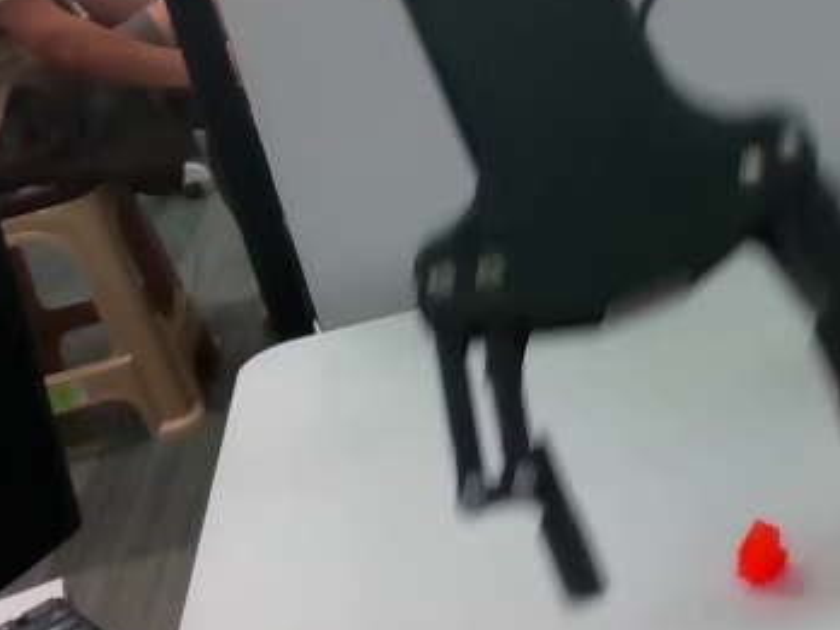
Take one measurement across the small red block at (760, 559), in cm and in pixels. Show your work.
Actual span ~ 2.1 cm
Endpoints: (749, 583), (776, 529)
Span in pixels = sqrt((776 - 749)**2 + (583 - 529)**2) = 60 px
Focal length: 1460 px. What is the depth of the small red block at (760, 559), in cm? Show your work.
Distance = focal length * actual span / span in pixels = 1460 * 2.1 / 60 = 51.1 cm
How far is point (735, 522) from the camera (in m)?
0.545
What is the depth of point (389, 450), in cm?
65.6
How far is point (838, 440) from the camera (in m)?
0.579
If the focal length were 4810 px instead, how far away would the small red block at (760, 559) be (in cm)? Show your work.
Distance = focal length * actual span / span in pixels = 4810 * 2.1 / 60 = 168.3 cm
